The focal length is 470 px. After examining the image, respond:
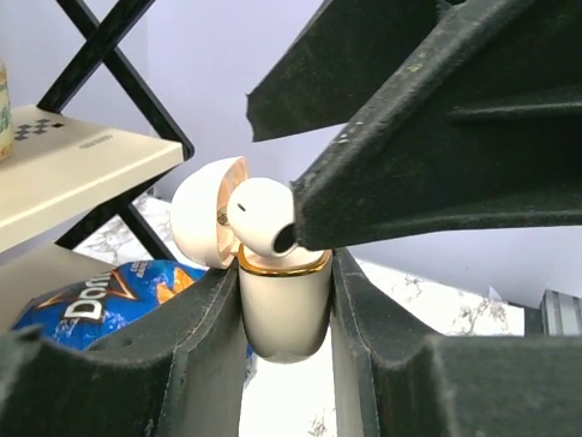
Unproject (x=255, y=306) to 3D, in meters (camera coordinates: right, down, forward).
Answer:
(-0.008, 0.020, 0.108)

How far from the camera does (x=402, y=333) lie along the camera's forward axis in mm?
81

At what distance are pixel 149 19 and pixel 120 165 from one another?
17.75 inches

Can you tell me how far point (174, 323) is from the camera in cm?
8.8

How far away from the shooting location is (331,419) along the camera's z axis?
0.503 m

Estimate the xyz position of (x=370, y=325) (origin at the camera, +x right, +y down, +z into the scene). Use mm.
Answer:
(14, 19, 85)

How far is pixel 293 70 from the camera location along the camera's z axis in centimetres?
13.9

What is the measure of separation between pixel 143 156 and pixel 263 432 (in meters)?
0.308

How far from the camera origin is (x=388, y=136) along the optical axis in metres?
0.083

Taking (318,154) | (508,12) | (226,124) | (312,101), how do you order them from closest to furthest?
(508,12), (312,101), (318,154), (226,124)

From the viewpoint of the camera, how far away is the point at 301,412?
509mm

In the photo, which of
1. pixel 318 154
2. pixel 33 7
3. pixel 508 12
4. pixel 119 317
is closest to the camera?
pixel 508 12

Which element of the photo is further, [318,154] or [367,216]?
[318,154]

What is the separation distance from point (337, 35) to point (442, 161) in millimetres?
67

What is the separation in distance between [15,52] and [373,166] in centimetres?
69.8

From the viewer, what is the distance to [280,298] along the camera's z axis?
0.105m

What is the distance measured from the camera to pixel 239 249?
111mm

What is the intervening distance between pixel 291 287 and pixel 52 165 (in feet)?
1.436

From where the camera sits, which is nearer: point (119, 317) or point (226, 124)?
point (119, 317)

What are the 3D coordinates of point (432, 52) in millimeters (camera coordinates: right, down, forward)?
(25, -29, 81)

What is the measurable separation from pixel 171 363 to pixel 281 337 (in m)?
0.045

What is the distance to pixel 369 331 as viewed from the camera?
0.267 ft
